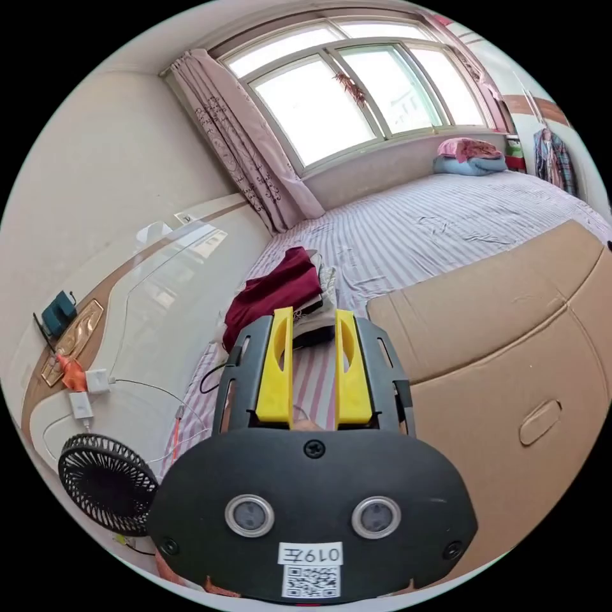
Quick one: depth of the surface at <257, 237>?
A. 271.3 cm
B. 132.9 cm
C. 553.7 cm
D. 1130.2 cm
B
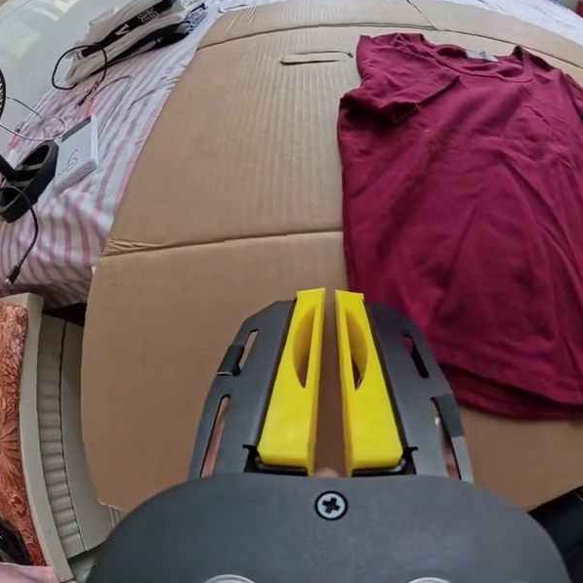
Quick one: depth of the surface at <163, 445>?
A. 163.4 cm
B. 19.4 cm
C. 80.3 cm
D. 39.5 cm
B
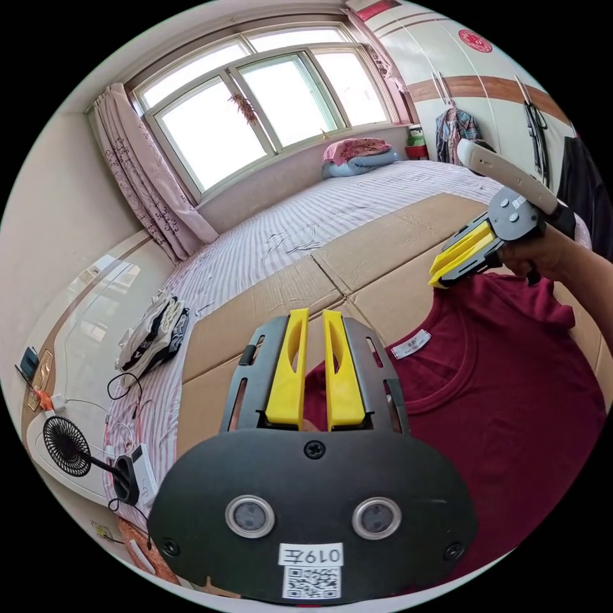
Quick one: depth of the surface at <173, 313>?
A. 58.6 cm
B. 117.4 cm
A
